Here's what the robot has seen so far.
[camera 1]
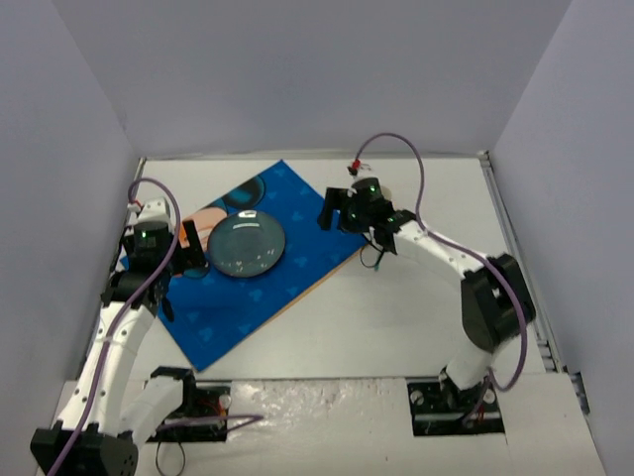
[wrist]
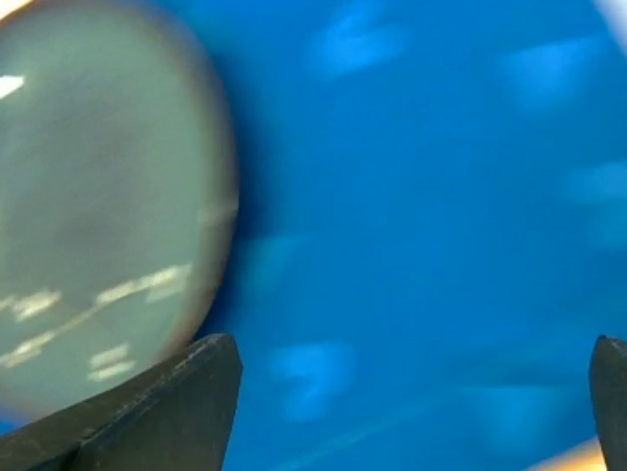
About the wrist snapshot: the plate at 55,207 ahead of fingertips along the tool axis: 0.172 meters
